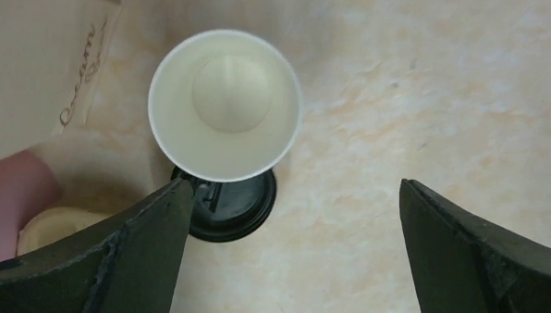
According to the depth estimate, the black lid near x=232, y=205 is 0.373 meters from the camera.
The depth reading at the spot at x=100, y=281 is 0.083 meters.
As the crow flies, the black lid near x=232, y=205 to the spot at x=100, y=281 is 0.291 meters.
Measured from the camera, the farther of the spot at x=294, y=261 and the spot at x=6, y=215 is the spot at x=294, y=261.
